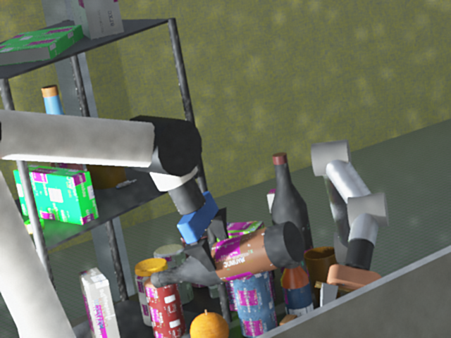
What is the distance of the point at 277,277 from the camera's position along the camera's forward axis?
284.9 cm

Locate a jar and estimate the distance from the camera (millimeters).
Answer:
(255, 305), 2524 millimeters

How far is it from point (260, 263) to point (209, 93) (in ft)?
11.76

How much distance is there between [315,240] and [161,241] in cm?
70.6

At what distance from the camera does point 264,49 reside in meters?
5.96

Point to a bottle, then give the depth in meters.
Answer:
[239,257], 2.326 meters

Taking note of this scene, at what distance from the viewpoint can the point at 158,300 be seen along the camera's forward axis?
2.58m

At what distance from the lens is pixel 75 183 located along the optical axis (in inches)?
93.19

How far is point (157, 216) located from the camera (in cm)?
583.7

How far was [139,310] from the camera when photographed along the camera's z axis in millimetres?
2790

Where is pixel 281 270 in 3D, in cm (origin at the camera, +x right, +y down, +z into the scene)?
(11.7, 21.2, 273.1)

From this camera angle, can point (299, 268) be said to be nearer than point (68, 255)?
Yes

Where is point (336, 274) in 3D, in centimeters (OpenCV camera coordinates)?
(18.8, 17.9, 220.3)

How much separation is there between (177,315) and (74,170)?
390mm

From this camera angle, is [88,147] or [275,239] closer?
[88,147]

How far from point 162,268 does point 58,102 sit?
1.365ft

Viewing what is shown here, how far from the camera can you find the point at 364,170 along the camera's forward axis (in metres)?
5.96

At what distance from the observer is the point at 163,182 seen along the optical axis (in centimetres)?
229.8
